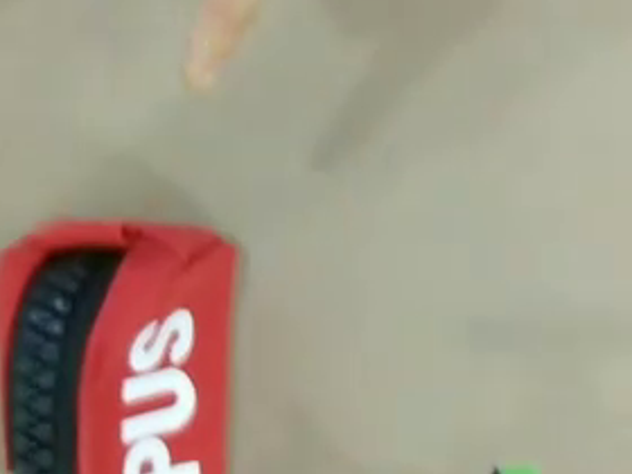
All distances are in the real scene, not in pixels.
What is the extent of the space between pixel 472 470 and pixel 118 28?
0.238 metres

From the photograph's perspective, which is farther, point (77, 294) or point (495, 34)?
point (495, 34)

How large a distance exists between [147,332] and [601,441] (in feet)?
0.636

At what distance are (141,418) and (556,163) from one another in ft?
0.633

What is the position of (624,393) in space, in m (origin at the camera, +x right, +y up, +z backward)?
(0.131, -0.065, -0.326)

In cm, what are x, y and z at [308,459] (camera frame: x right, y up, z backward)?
(-0.3, -9.1, -32.8)

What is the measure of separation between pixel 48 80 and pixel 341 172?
132 mm

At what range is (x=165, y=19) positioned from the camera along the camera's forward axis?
13.17 inches

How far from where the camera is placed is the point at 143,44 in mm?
334

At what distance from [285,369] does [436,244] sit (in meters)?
0.079

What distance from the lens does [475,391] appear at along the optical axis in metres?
0.328

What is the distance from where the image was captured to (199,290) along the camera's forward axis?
29.8 centimetres

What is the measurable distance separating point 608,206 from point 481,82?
74mm

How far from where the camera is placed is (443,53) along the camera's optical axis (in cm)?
33.1

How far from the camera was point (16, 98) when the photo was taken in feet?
1.099

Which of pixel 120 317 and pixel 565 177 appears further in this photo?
pixel 565 177

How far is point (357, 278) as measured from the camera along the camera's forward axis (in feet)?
1.081

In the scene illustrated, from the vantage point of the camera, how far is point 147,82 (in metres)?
0.334

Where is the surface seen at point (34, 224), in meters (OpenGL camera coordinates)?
(-0.119, 0.006, -0.333)

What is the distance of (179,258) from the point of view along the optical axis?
276mm

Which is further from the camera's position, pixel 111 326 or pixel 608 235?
pixel 608 235
